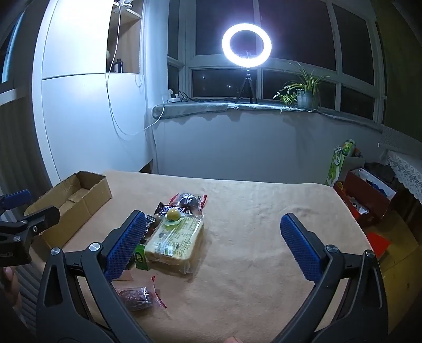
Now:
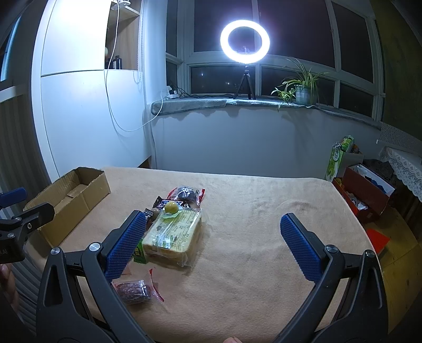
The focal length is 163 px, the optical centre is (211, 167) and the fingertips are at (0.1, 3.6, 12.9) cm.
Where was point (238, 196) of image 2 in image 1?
[239, 201]
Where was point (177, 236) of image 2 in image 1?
[180, 244]
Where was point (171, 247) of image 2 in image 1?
[174, 255]
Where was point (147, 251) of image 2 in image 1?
[150, 257]
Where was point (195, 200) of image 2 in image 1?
[197, 206]
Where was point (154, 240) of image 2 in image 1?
[156, 247]
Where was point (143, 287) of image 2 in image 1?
[146, 294]
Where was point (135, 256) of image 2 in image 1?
[137, 262]
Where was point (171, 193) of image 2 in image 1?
[173, 199]
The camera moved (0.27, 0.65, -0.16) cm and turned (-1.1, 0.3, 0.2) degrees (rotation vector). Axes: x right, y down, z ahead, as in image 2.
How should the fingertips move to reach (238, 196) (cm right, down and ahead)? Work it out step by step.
Same point in image 1: (239, 201)
Lens distortion: small
Without the rotation = (239, 201) rotated by (1.1, -0.3, -0.2) degrees = (238, 198)
Shift in y = 198 − 196 = 2 px, too small to triangulate
Estimated depth ≈ 38.3 cm
Right of the camera = (x − centre x) × depth ÷ focal length = (238 − 211) × 38.3 ÷ 163 = 6.3 cm
Down from the camera = (y − centre y) × depth ÷ focal length = (196 − 167) × 38.3 ÷ 163 = 6.8 cm
Offset = (right, down, depth) − fingertips = (6.3, 6.8, 38.3) − (0.1, 3.6, 12.9) = (6.2, 3.2, 25.4) cm
Is that point where the fingertips would close? no
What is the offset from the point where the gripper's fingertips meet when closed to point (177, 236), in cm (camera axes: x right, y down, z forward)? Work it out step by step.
Same point in image 1: (180, 244)
Lens distortion: small
Without the rotation = (180, 244) rotated by (1.1, -0.3, -0.2) degrees = (180, 240)
Shift in y = 240 − 236 = 4 px, too small to triangulate
Estimated depth ≈ 23.5 cm
Right of the camera ≈ -5.3 cm
Down from the camera ≈ 10.9 cm
Offset = (right, down, depth) − fingertips = (-5.3, 10.9, 23.5) − (0.1, 3.6, 12.9) = (-5.4, 7.3, 10.6) cm
Is that point where the fingertips would close? no
